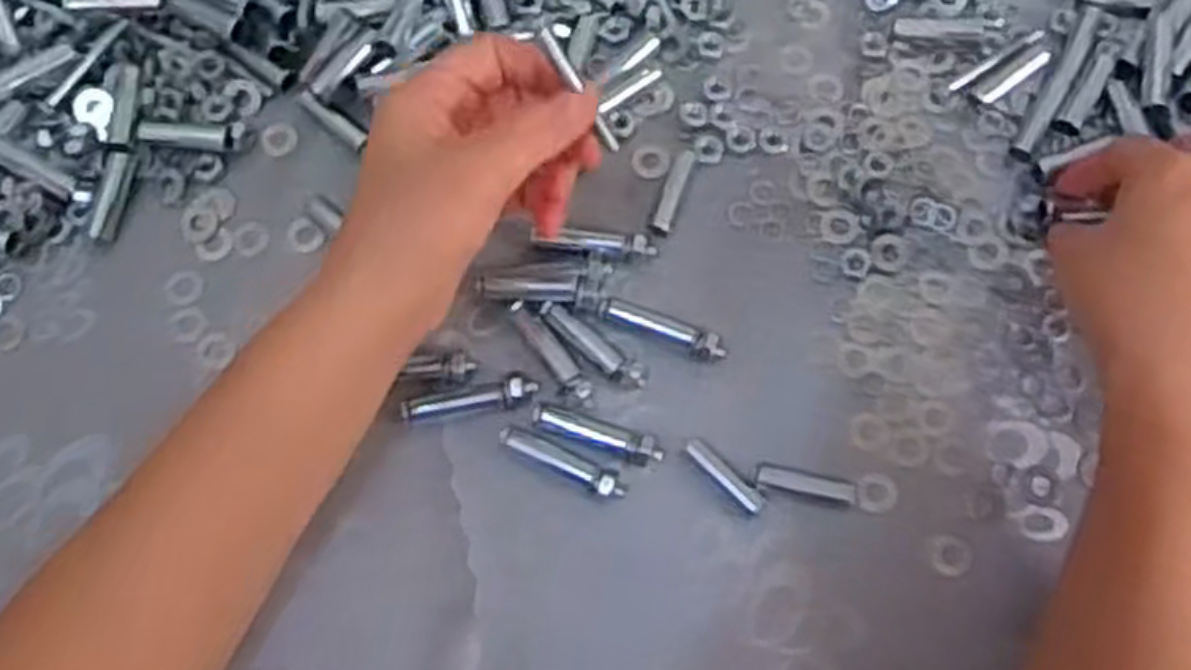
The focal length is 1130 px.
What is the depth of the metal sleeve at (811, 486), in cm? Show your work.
Endpoints: (754, 473), (856, 494)
Real size ≈ 4.2 cm
Apparent size = √((856 - 754)² + (494 - 473)²) = 104 px
Depth = focal length · real size / apparent size = 1130 · 4.2 / 104 = 45.6 cm
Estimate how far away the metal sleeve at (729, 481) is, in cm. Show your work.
Endpoints: (688, 441), (761, 510)
Real size ≈ 4.0 cm
Apparent size = √((761 - 688)² + (510 - 441)²) = 100 px
Depth = focal length · real size / apparent size = 1130 · 4.0 / 100 = 45.2 cm
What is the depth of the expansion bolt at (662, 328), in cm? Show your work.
Endpoints: (598, 305), (727, 352)
Real size ≈ 5.7 cm
Apparent size = √((727 - 598)² + (352 - 305)²) = 137 px
Depth = focal length · real size / apparent size = 1130 · 5.7 / 137 = 47.0 cm
